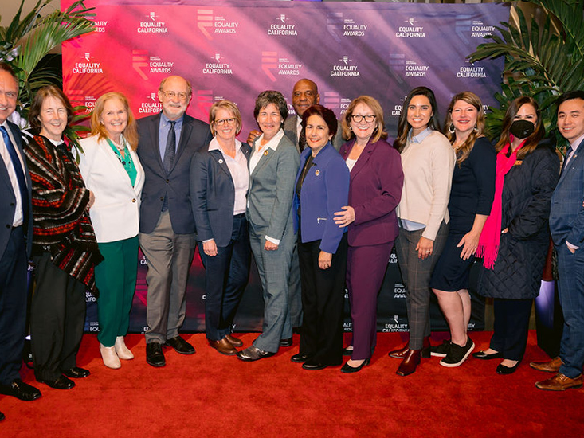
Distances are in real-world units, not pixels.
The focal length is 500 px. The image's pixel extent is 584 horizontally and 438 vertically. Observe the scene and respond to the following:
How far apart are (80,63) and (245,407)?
312 centimetres

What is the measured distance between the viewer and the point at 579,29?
3757mm

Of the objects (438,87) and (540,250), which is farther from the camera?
(438,87)

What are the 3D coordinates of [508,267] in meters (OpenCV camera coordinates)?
(1.50, 0.33, 3.39)

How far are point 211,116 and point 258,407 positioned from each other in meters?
2.01

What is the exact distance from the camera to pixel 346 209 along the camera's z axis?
3.24 m

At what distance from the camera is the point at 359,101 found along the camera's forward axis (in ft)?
10.8

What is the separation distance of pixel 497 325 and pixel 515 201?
1.04m

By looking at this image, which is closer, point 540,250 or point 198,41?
point 540,250

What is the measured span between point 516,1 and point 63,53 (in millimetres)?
3885

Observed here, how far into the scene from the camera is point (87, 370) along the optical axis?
3.51m

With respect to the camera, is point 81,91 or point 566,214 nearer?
point 566,214

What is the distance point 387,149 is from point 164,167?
1606mm

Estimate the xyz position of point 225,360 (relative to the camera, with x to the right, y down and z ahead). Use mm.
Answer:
(-500, 1070, 3779)

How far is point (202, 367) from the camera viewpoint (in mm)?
3652

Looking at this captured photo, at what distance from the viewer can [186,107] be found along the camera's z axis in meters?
3.69

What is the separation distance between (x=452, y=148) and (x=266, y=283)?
5.41 ft

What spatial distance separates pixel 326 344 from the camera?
3555 mm

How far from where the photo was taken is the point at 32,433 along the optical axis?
2.80 meters

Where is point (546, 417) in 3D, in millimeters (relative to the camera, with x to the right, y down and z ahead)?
(1546, 1206, 2974)

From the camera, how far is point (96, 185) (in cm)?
337
